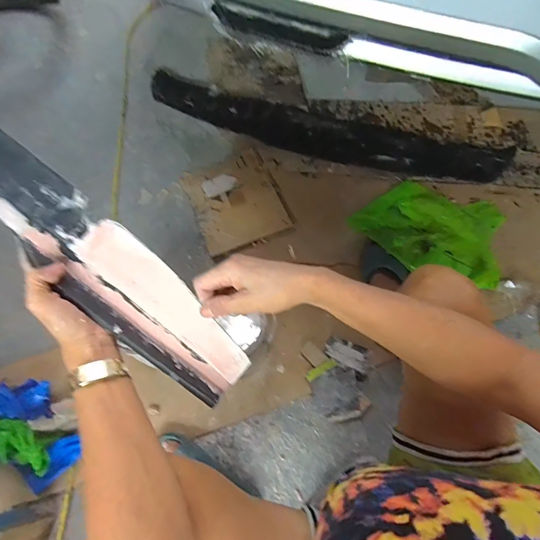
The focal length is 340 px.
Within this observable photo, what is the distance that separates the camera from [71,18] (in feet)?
4.639

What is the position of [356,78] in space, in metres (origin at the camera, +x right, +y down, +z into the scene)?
(0.305, -0.674, 1.212)

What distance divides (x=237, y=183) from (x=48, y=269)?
75.4 centimetres

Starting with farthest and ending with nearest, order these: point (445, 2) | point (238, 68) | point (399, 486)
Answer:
point (238, 68), point (445, 2), point (399, 486)

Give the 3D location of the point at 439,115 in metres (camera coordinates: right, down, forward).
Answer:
(0.573, -0.522, 1.163)

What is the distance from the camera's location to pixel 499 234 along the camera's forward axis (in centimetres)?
96.0

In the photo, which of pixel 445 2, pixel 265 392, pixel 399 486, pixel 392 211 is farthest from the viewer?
pixel 392 211

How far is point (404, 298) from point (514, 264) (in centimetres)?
75.7

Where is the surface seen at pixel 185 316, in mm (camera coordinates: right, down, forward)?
(-94, 52, 381)

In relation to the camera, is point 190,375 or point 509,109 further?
point 509,109

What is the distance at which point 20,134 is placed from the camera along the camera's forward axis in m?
1.125

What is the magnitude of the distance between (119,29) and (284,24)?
121.1 cm

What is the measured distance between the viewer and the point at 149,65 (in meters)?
1.272

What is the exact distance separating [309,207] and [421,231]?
1.041 ft

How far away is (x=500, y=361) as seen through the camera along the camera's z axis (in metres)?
0.324

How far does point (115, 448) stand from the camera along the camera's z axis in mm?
314

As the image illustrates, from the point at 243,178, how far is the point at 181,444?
74.0 centimetres

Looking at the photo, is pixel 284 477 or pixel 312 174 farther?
pixel 312 174

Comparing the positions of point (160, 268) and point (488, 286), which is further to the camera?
point (488, 286)

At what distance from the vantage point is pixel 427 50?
24.23 inches

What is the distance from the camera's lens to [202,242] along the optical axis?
0.992 m

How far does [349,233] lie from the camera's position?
37.08 inches

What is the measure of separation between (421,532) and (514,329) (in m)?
0.793
